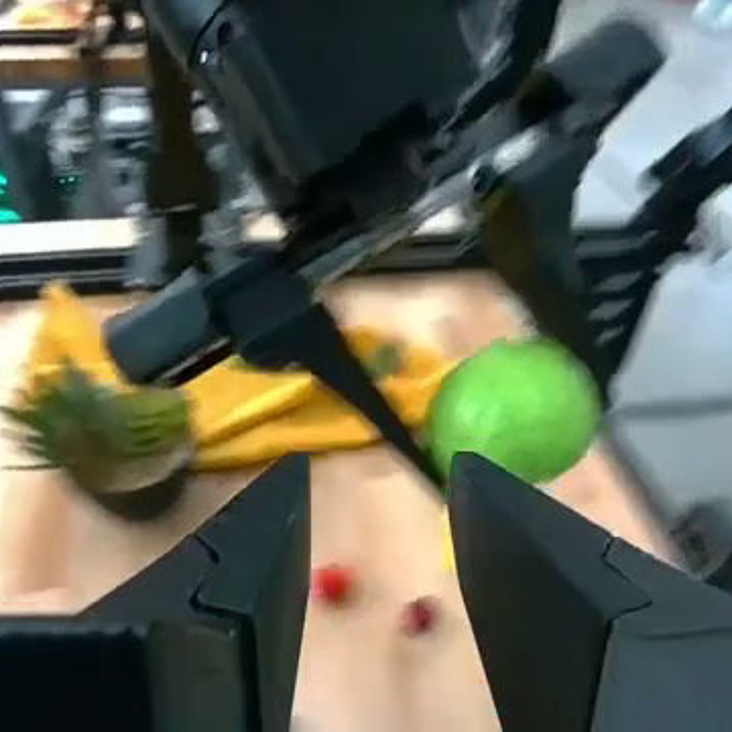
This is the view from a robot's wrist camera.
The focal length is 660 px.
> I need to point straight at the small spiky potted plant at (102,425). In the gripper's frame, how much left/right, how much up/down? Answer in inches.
left by 7, down by 5
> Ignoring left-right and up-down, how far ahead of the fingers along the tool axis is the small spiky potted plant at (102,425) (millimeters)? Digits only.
327
